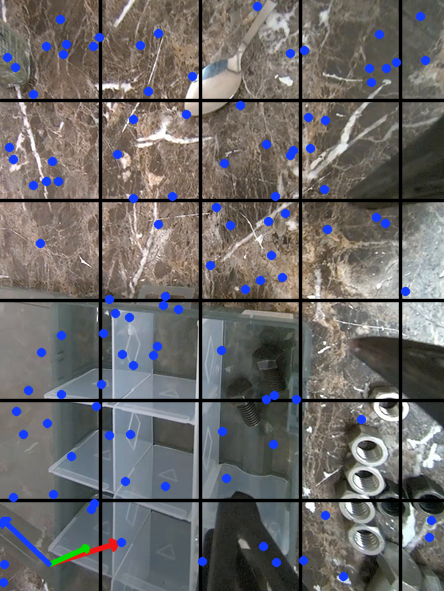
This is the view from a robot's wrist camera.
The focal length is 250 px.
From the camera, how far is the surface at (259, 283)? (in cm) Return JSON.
{"answer_cm": 21.3}
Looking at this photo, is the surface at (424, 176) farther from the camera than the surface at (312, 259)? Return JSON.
{"answer": false}
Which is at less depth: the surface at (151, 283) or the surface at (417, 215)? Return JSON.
{"answer": "surface at (417, 215)"}
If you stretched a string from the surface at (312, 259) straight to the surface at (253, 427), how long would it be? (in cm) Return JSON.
{"answer_cm": 15.5}
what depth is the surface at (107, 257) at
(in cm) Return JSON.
{"answer_cm": 24.9}
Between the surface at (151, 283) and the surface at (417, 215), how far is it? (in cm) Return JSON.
{"answer_cm": 21.0}
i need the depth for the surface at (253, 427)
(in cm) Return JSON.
{"answer_cm": 23.3}
